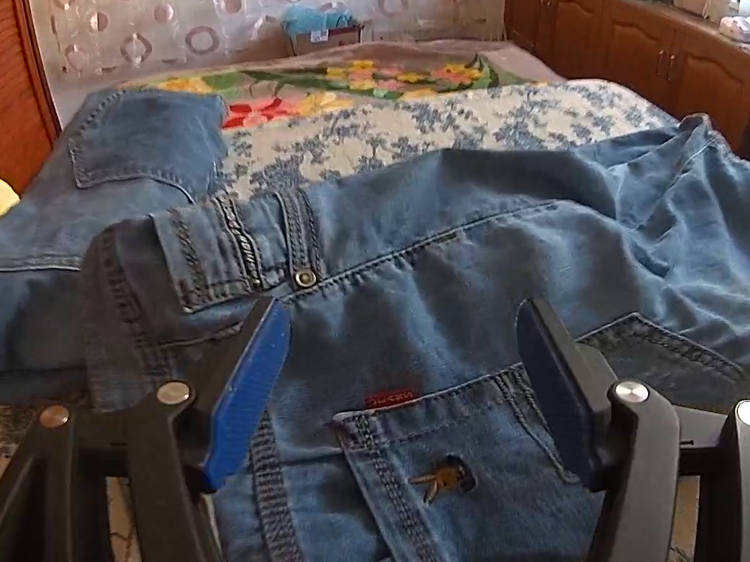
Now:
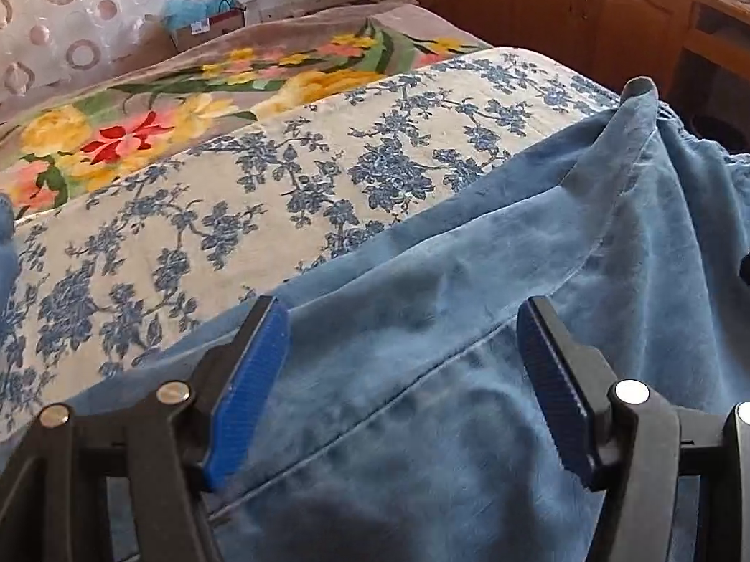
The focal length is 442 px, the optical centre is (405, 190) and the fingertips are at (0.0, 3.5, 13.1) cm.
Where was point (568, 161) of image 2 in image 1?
[638, 151]
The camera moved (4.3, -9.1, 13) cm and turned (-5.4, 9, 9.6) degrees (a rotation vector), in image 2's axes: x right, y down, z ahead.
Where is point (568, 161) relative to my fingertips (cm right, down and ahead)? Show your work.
Same point in image 1: (638, 151)
Lens distortion: too large to triangulate
Estimated depth ≈ 27.3 cm
Right of the camera ≈ 10.6 cm
Down from the camera ≈ -1.9 cm
From the fingertips = (right, down, depth) - fingertips = (10.6, -1.9, 27.3) - (0.0, 3.5, 13.1) = (10.6, -5.4, 14.2) cm
Is that point where the fingertips would close? no
